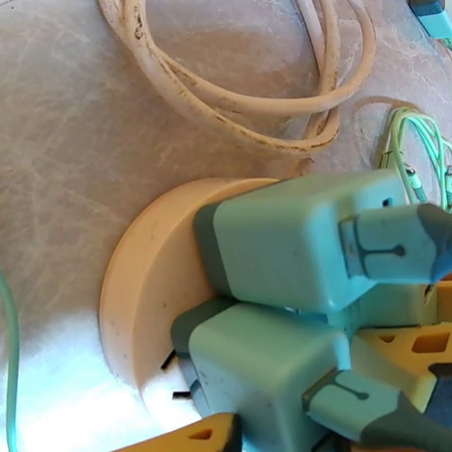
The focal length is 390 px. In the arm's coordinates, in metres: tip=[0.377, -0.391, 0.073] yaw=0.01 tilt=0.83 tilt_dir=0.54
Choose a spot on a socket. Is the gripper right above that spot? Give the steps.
Socket: at (142, 290)
Spot straight below the gripper: (286, 418)
Gap right in the image ≈ -0.021 m
Gap up in the image ≈ 0.031 m
Image right, in the arm's axes = (cos(yaw), sin(yaw)) = (cos(0.01), sin(0.01)) = (1.000, 0.010)
Image up, in the arm's axes = (-sin(yaw), cos(yaw)) = (-0.010, 1.000)
Move = gap right * image right + gap up * image up = -0.021 * (1.000, 0.010) + 0.031 * (-0.010, 1.000) = (-0.021, 0.031) m
Goal = tip + move = (0.377, -0.391) + (-0.021, 0.031) = (0.356, -0.360) m
Length of the move = sqrt((-0.021)^2 + 0.031^2) = 0.037 m
Lined up (within 0.02 m)? 0.037 >= 0.02, so no
